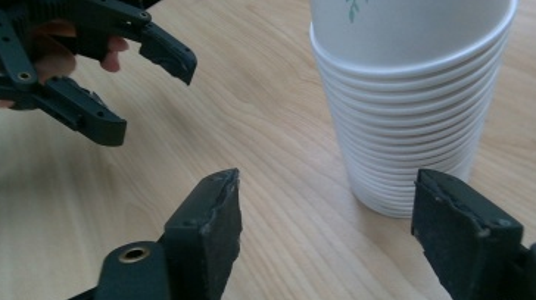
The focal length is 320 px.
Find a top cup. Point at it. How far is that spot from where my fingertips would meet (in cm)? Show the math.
Where the fingertips would meet: pixel (326, 193), depth ≈ 11.2 cm
Top cup: pixel (380, 36), depth ≈ 9.7 cm
Forward = object depth - fingertip depth = 9.7 - 11.2 = -1.5 cm
Right of the fingertips ≈ 1.5 cm
Down from the fingertips ≈ -4.9 cm
Distance = sqrt(forward^2 + right^2 + down^2) = sqrt((-1.5)^2 + 1.5^2 + (-4.9)^2) = 5.3 cm
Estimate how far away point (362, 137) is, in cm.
13.6
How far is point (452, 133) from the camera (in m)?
0.13
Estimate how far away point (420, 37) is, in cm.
9.5
